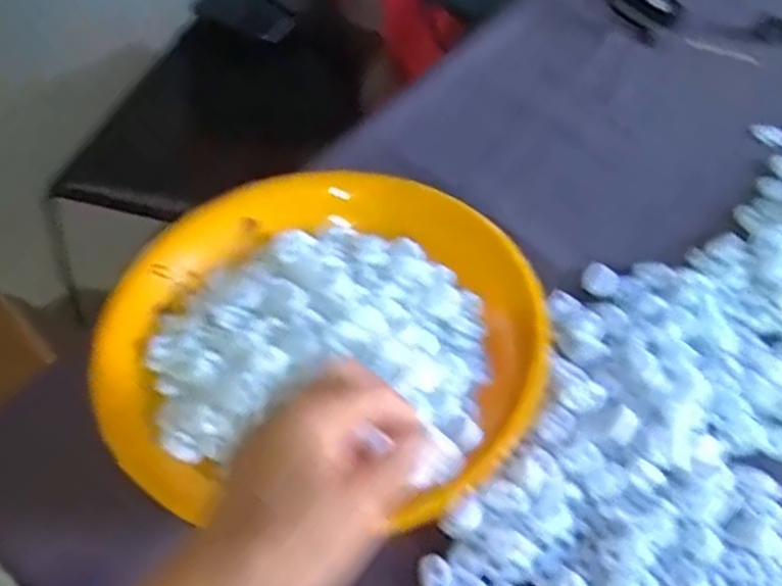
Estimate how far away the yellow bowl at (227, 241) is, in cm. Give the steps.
Edges: (90, 348), (551, 348)
Actual size ~ 26.2 cm
Apparent size = 551 - 90 = 461 px
Focal length ~ 810 px
Distance from the camera = focal length * actual size / apparent size = 810 * 26.2 / 461 = 46.0 cm
